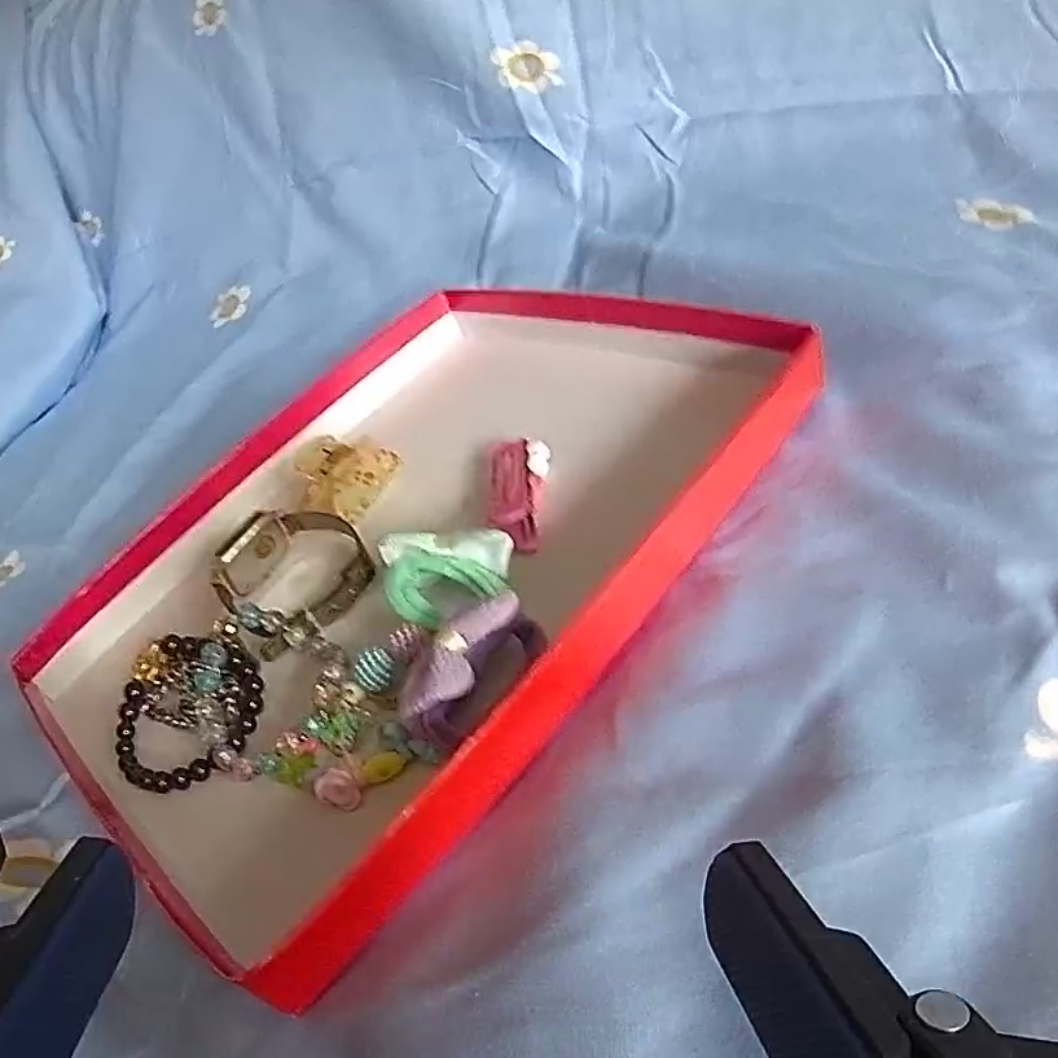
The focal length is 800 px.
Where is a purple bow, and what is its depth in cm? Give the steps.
Pixel: (443, 671)
Edge pixels: (412, 728), (519, 605)
Size in pixels = √((519 - 412)² + (728 - 605)²) = 163 px
True size ≈ 4.6 cm
Depth = focal length × true size / size in pixels = 800 × 4.6 / 163 = 22.6 cm
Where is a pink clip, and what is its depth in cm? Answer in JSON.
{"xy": [514, 461], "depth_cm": 29.4}
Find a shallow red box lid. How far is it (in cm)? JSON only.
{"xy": [658, 408], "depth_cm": 29.5}
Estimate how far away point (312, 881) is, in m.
0.21
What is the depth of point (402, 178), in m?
0.53
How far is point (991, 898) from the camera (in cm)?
12.2
